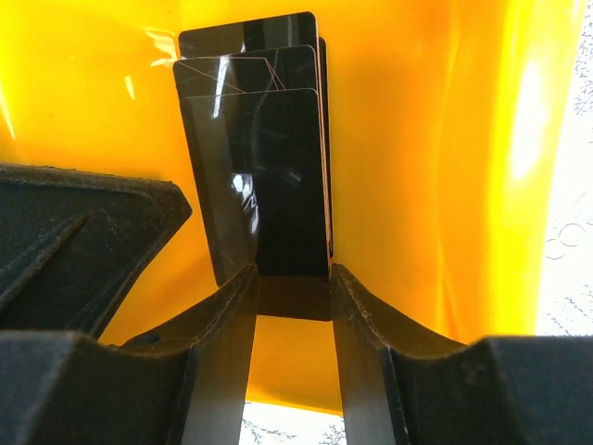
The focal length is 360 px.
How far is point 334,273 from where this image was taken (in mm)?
140

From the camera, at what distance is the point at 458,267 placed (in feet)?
0.453

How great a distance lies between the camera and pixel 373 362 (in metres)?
0.070

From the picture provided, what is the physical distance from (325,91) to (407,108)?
0.098 feet

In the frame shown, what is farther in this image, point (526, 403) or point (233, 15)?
point (233, 15)

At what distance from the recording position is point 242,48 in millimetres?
127

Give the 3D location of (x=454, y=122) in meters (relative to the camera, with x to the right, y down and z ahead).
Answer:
(0.055, -0.036, 0.125)

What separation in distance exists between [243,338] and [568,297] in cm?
13.1

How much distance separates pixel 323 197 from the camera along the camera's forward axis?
0.460 ft

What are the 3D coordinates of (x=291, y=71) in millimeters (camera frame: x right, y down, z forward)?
(-2, -54, 126)

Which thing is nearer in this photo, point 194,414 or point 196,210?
point 194,414

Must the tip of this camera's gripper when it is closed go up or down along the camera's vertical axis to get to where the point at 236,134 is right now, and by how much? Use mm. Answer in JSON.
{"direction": "up", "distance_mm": 54}

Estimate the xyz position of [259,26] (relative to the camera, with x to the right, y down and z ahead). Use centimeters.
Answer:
(-1.3, -6.9, 12.4)

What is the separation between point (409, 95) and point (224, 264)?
4.03 inches

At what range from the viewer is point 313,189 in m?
0.140

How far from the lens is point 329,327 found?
0.165 metres

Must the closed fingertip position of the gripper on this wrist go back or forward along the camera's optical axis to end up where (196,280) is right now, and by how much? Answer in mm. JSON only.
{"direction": "forward", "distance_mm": 22}

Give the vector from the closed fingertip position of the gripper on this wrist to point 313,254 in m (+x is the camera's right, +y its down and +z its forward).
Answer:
(0.008, -0.008, 0.001)

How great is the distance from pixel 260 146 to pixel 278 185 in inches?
0.64

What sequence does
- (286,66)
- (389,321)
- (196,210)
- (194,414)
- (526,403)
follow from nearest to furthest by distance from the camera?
(526,403)
(194,414)
(389,321)
(286,66)
(196,210)

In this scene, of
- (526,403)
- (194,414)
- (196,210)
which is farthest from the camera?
(196,210)

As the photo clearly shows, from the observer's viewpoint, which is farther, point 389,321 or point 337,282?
point 337,282

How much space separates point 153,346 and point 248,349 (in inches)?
2.23

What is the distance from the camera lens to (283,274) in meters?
0.157

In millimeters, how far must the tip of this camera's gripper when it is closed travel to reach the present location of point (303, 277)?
8

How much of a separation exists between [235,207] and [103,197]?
6.0 centimetres

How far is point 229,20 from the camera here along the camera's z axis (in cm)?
13.1
